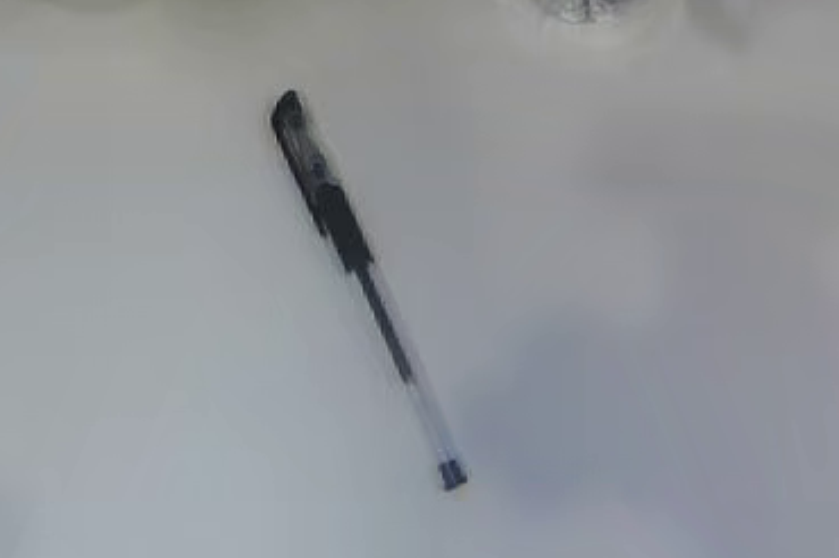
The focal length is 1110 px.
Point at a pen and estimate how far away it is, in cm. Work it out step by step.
Position in the image: (320, 187)
Edges: (280, 98), (457, 488)
Size in pixels = sqrt((457 - 280)^2 + (488 - 98)^2) = 428 px
Physical size ≈ 15.1 cm
Distance = focal length * physical size / size in pixels = 1110 * 15.1 / 428 = 39.2 cm
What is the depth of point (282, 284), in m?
0.381
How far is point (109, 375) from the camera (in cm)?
36.5
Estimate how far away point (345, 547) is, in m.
0.364
